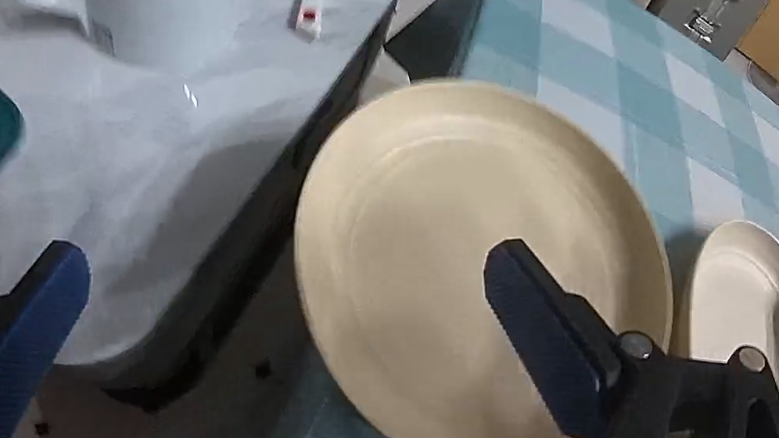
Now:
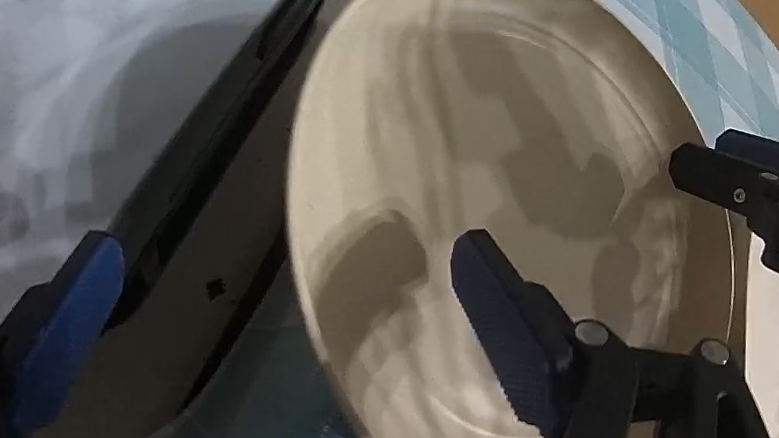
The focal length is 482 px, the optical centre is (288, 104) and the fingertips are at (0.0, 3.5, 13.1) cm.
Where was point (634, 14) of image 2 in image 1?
[595, 103]
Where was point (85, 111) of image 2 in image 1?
[156, 211]
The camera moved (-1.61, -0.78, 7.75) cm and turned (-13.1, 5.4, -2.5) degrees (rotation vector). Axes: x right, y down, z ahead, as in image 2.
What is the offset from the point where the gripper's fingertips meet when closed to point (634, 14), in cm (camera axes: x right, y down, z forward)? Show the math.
In image 1: (595, 103)
Lens distortion: too large to triangulate
Depth: about 23.5 cm
Right of the camera: about 21.2 cm
Down from the camera: about -5.5 cm
Offset = (right, down, depth) - fingertips = (21.2, -5.5, 23.5) - (0.0, 3.5, 13.1) = (21.2, -9.0, 10.4) cm
Between the fingers? no
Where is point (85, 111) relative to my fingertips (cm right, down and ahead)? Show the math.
In image 1: (156, 211)
Lens distortion: too large to triangulate
Depth: about 21.8 cm
Right of the camera: about -9.8 cm
Down from the camera: about 0.3 cm
Offset = (right, down, depth) - fingertips = (-9.8, 0.3, 21.8) - (0.0, 3.5, 13.1) = (-9.8, -3.2, 8.7) cm
Between the fingers? no
